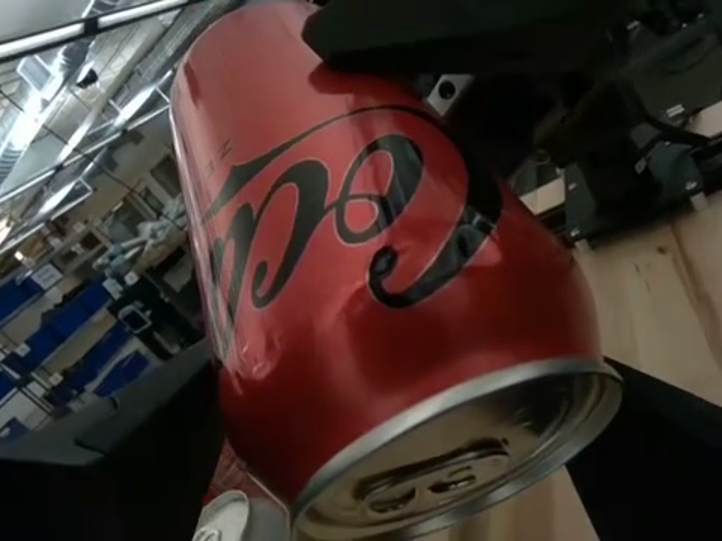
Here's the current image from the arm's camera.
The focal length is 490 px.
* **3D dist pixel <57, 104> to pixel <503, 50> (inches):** 217
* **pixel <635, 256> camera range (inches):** 18
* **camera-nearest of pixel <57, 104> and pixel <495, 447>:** pixel <495, 447>
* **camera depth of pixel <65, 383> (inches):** 172
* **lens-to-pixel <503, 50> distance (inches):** 4
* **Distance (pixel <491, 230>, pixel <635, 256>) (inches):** 18
